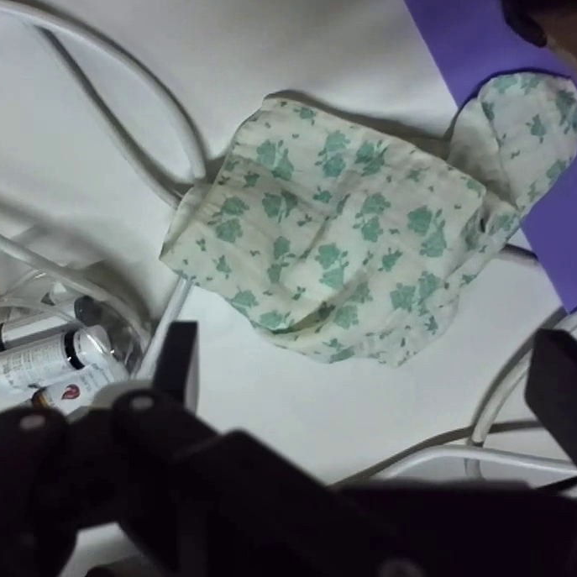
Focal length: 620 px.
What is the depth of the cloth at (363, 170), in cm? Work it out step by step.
Real size ~ 15.9 cm
Edge pixels: (266, 97), (487, 263)
Apparent size = sqrt((487 - 266)**2 + (263 - 97)**2) = 276 px
Depth = focal length * real size / apparent size = 620 * 15.9 / 276 = 35.7 cm
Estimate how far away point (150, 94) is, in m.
0.361
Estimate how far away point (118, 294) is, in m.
0.415
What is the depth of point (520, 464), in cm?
40.8
